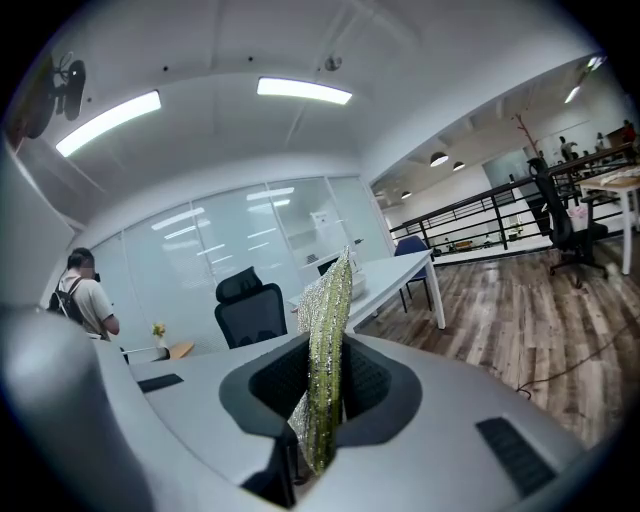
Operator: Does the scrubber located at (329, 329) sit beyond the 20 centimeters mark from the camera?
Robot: No.
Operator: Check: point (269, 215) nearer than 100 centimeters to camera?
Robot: No.
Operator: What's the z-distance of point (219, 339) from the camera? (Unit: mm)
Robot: 1464
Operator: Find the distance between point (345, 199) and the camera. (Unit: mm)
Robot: 2690
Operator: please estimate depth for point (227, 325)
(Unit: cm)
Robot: 84.9
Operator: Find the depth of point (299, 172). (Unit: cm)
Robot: 231.8
